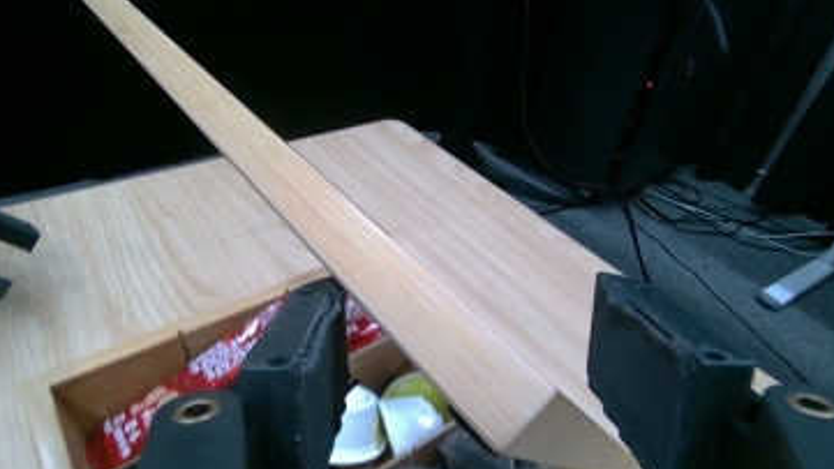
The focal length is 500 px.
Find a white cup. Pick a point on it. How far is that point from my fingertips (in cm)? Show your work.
Where the fingertips would meet: pixel (466, 313), depth: about 11.2 cm
White cup: pixel (361, 442), depth: about 27.1 cm
Forward = object depth - fingertip depth = 27.1 - 11.2 = 15.9 cm
Right of the fingertips: about -4.4 cm
Down from the fingertips: about 8.2 cm
Total distance = sqrt(forward^2 + right^2 + down^2) = sqrt(15.9^2 + (-4.4)^2 + 8.2^2) = 18.4 cm
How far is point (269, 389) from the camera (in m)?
0.07
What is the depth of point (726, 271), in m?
1.61
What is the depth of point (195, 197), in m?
0.53
